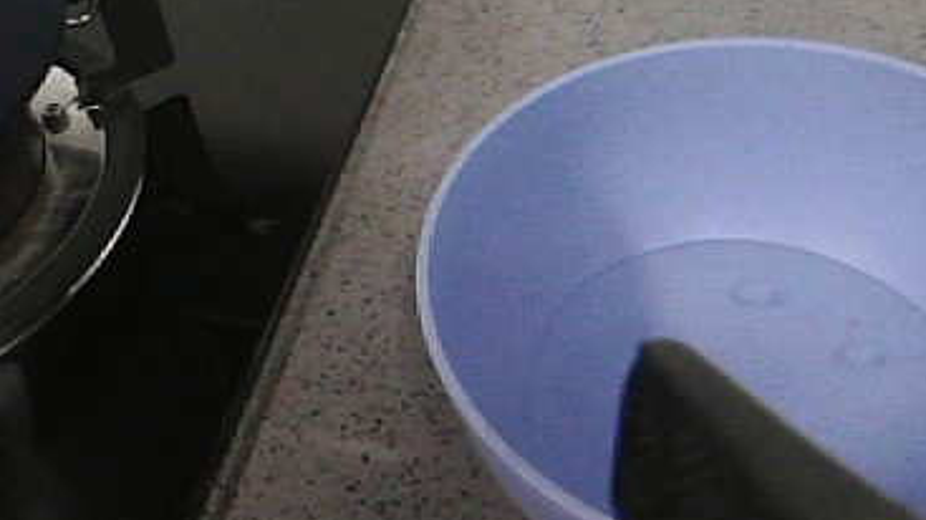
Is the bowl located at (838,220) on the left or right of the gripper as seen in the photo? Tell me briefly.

Looks like right.

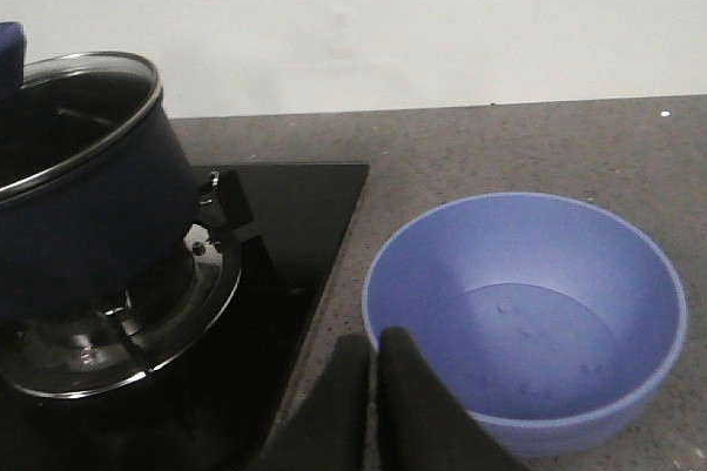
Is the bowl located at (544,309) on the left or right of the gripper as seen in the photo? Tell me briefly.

Looks like right.

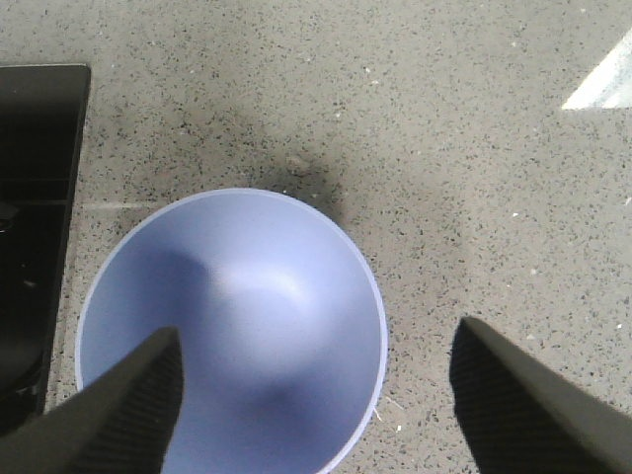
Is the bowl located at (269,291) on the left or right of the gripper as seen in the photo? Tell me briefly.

Looks like left.

